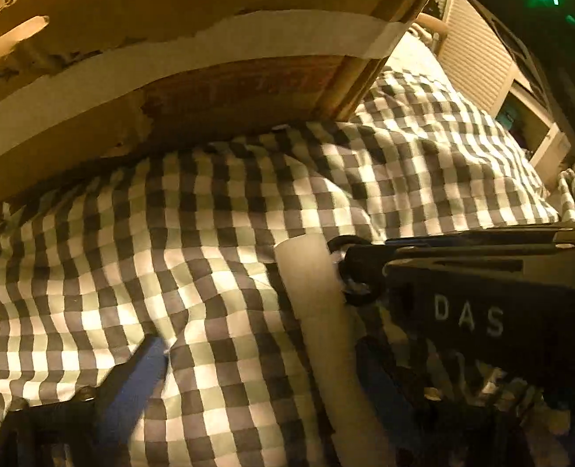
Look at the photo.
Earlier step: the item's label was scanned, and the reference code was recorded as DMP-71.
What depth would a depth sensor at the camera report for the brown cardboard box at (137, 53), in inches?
2.5 inches
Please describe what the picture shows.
The picture shows a slender white tube-like object lying on a wrinkled checkered cloth, with a brown cardboard box behind it and dark gripper parts at the edges of the view.
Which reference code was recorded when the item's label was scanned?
DMP-71
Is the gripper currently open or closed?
The gripper is open.
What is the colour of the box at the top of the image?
The box at the top of the image is brown.
